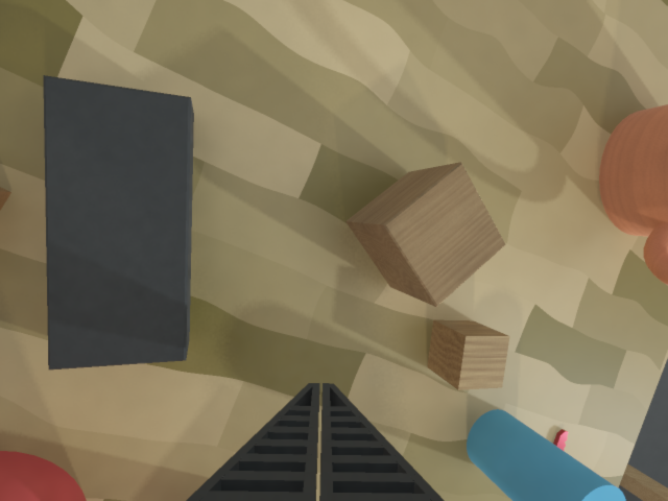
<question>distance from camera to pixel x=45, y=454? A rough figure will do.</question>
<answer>13 centimetres.</answer>
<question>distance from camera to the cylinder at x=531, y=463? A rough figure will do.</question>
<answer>16 centimetres.</answer>
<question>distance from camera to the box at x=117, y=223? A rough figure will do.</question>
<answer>11 centimetres.</answer>
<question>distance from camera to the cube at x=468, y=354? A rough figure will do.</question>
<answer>16 centimetres.</answer>
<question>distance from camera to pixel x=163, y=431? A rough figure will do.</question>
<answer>15 centimetres.</answer>
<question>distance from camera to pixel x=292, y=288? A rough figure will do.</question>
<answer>16 centimetres.</answer>
